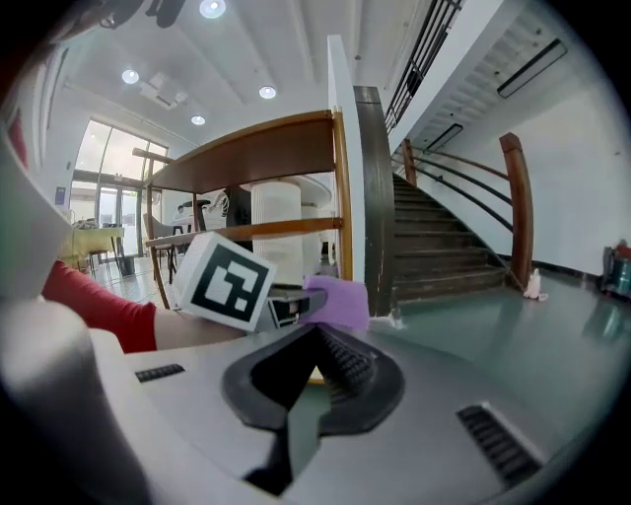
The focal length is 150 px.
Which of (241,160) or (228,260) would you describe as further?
(241,160)

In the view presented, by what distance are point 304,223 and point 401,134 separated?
10.787ft

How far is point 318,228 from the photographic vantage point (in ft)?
0.81

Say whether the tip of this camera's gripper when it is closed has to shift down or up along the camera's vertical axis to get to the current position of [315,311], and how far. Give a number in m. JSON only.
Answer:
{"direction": "down", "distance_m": 0.031}

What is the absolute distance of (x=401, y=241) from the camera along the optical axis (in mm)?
1129

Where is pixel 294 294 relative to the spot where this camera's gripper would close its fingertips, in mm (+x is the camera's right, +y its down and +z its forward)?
(-21, -2, 68)

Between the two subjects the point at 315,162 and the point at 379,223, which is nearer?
the point at 315,162

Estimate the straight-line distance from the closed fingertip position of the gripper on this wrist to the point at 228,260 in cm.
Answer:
7.8

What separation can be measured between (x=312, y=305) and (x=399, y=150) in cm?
371.9

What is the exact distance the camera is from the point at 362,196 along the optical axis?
0.62 m

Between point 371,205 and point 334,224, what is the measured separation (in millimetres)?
457

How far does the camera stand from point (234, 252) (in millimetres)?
111

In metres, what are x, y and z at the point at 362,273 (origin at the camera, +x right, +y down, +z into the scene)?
(0.205, 0.100, 0.658)

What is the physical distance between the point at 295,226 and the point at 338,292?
13.3cm

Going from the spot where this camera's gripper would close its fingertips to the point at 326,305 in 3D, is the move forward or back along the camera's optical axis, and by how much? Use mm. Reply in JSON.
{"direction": "forward", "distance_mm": 119}

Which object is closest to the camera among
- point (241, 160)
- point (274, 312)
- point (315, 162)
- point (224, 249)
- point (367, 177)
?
point (224, 249)

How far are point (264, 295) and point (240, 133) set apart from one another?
1.005 feet

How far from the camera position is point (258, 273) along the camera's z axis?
0.400 feet

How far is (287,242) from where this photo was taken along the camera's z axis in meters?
0.72

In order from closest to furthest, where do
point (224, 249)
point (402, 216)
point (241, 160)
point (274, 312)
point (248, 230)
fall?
point (224, 249) → point (274, 312) → point (248, 230) → point (241, 160) → point (402, 216)

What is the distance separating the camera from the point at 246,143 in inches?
10.08

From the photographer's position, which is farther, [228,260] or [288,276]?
[288,276]

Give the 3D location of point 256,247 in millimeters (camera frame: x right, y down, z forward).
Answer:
(-308, -24, 731)

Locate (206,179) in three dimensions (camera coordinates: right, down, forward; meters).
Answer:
(-0.364, -0.240, 0.397)

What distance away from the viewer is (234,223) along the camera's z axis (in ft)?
3.15

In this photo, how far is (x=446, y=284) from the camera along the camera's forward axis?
2.439 ft
